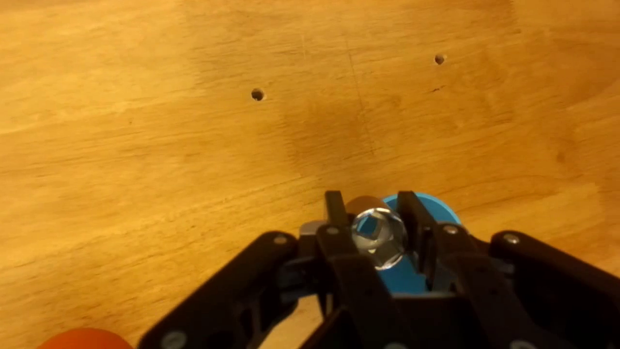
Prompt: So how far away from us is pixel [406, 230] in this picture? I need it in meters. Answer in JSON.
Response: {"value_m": 0.16}

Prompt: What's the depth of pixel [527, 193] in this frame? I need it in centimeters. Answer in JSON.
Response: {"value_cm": 32}

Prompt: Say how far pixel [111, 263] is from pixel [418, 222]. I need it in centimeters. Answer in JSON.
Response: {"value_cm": 21}

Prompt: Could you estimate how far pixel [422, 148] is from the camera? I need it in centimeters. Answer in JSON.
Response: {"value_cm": 30}

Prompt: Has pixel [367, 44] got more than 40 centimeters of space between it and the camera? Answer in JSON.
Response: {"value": false}

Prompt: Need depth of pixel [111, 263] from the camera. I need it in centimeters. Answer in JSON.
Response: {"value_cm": 25}

